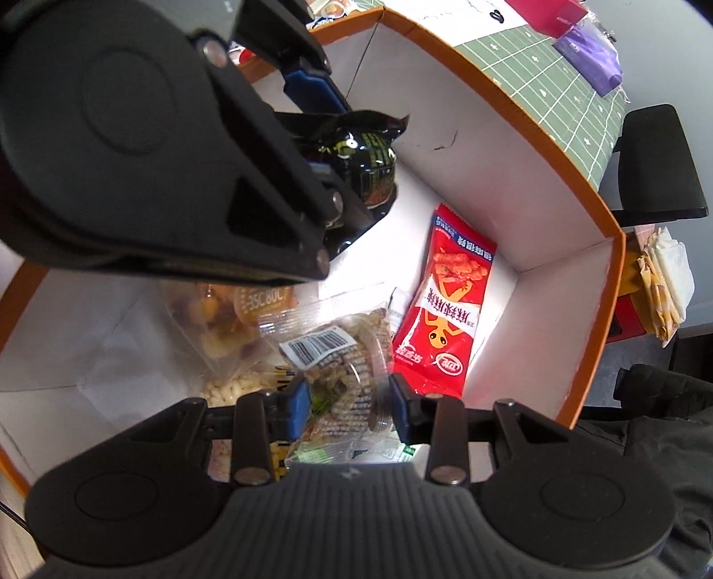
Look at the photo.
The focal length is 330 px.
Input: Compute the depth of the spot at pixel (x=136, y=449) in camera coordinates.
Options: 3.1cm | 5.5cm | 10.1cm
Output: 5.5cm
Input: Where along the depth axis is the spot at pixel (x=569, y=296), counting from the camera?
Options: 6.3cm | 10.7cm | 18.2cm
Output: 18.2cm
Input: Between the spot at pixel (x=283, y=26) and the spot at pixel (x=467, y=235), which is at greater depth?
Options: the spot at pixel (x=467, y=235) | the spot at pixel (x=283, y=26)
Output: the spot at pixel (x=467, y=235)
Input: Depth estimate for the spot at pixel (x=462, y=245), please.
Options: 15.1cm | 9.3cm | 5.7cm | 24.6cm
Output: 24.6cm
